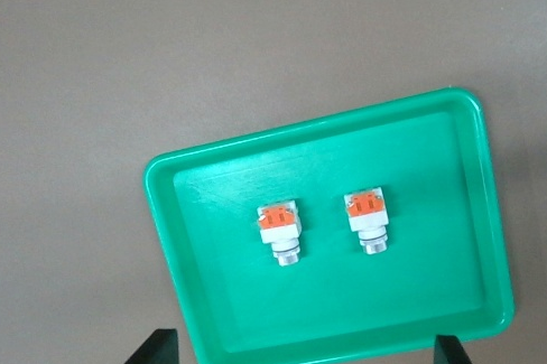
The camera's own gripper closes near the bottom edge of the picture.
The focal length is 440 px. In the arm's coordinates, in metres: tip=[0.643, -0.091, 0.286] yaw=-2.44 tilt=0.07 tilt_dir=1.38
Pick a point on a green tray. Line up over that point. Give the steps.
Green tray: pixel (259, 316)
Spot straight below the gripper: (340, 218)
Offset right in the picture ≈ -0.091 m
Offset up in the picture ≈ -0.111 m
Picture right, in the arm's axes = (cos(yaw), sin(yaw)) = (cos(-2.44), sin(-2.44)) = (-0.764, -0.645)
Picture up, in the arm's axes = (-sin(yaw), cos(yaw)) = (0.645, -0.764)
Move = offset right × picture right + offset up × picture up = -0.091 × (-0.764, -0.645) + (-0.111) × (0.645, -0.764) = (-0.002, 0.143) m
Goal = tip + move = (0.643, -0.091) + (-0.002, 0.143) = (0.641, 0.052) m
Length of the move = √((-0.002)² + 0.143²) = 0.143 m
Lined up already (within 0.02 m)? 0.143 ≥ 0.02, so no
